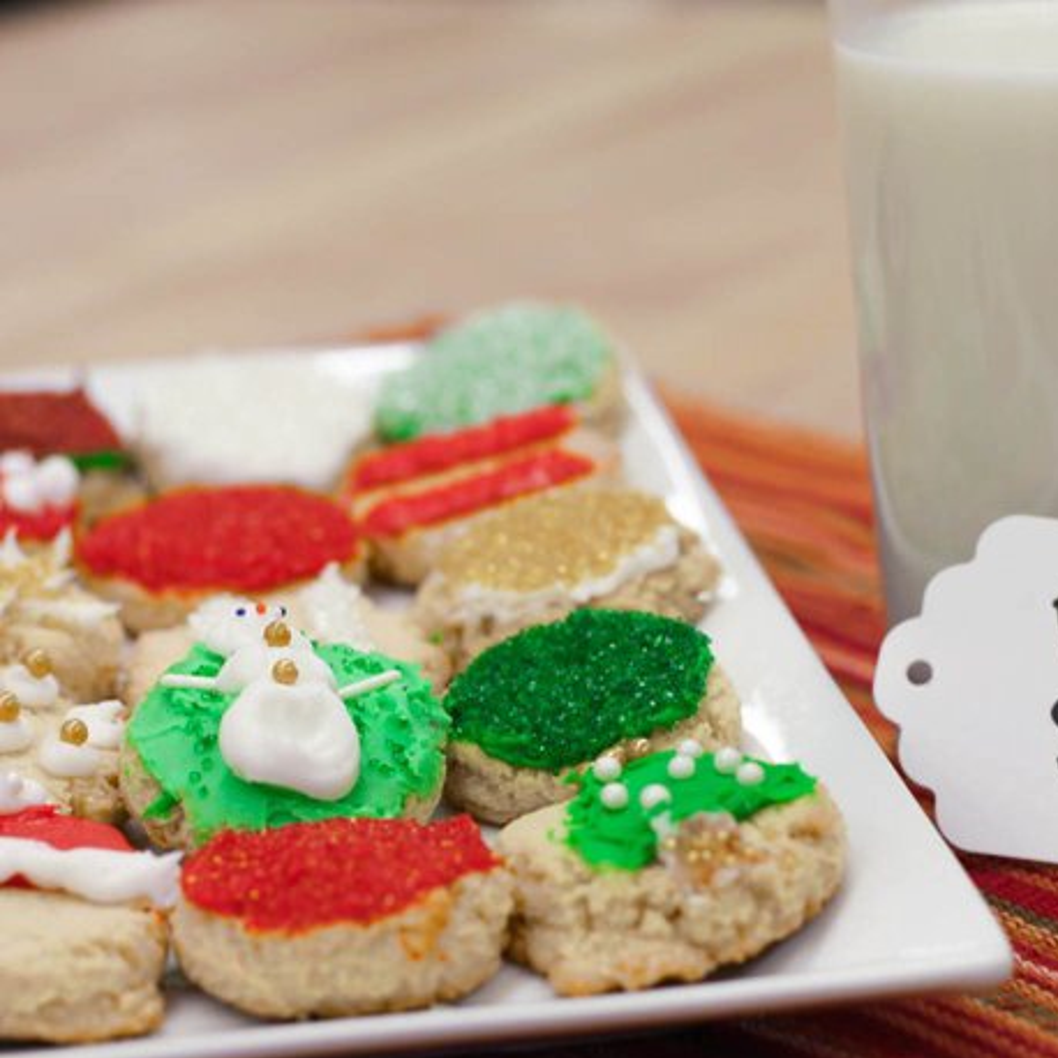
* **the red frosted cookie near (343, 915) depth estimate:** 41.9 centimeters
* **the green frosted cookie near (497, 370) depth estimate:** 63.2 centimeters
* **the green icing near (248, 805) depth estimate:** 46.0 centimeters
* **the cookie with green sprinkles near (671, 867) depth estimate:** 43.1 centimeters
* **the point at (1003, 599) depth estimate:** 48.5 centimeters
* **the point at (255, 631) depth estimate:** 48.7 centimeters
